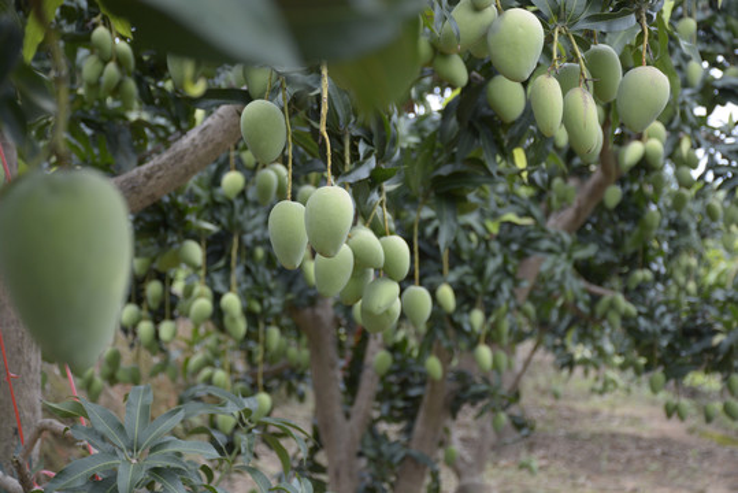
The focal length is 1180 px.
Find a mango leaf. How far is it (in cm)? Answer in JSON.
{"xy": [185, 448], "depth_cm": 173.2}
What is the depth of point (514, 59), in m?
1.52
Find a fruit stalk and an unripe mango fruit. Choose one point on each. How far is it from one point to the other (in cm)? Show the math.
Fruit stalk: at (325, 112), depth ≈ 144.8 cm
Unripe mango fruit: at (515, 43), depth ≈ 151.1 cm
Difference in the image plane ≈ 26.1 cm
Depth difference = 151.1 - 144.8 = 6.3 cm
Total distance = √(difference in the image plane² + depth difference²) = √(26.1² + 6.3²) = 26.8 cm
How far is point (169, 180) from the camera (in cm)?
230.5
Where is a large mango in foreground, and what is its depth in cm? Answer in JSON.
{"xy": [642, 97], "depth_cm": 156.5}
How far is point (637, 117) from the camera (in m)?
1.57
